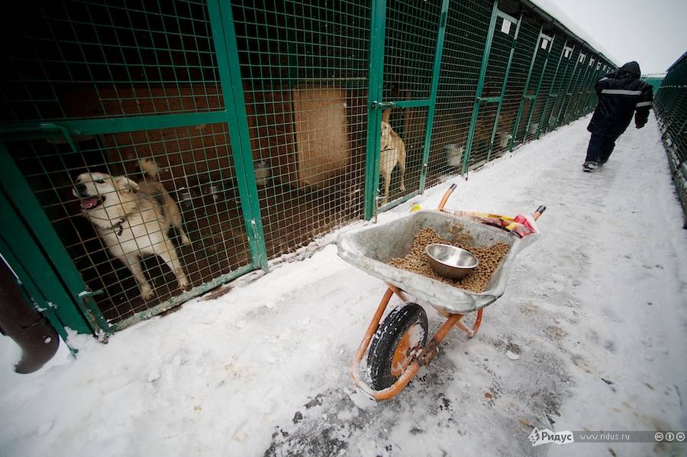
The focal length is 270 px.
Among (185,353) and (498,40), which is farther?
(498,40)

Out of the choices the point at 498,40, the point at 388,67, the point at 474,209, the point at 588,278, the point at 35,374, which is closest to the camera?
the point at 35,374

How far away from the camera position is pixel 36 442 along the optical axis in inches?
56.6

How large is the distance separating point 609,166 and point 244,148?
27.3ft

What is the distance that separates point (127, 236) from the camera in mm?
2107

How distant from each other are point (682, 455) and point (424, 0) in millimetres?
4546

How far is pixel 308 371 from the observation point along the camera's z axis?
183 centimetres

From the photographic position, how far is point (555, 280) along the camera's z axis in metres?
2.69

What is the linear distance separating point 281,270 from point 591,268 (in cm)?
329

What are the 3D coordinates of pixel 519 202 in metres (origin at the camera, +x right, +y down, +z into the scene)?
(2.97, -0.45, 4.49)

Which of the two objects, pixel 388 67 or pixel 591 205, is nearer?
pixel 388 67

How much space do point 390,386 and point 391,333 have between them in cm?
37

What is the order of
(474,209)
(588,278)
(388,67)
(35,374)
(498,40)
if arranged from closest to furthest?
(35,374), (588,278), (388,67), (474,209), (498,40)

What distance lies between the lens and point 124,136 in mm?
3746

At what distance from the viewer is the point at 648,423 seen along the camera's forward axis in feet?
4.99

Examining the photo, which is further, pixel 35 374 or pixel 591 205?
pixel 591 205

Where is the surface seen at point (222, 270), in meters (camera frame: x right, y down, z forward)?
(-1.18, 0.40, 2.58)

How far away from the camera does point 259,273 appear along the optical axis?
107 inches

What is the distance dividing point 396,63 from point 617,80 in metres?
5.07

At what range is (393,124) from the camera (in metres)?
4.44

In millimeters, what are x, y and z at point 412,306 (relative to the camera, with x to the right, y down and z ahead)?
(412, 466, 1583)

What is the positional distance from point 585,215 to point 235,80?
496cm

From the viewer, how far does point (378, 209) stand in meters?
3.92
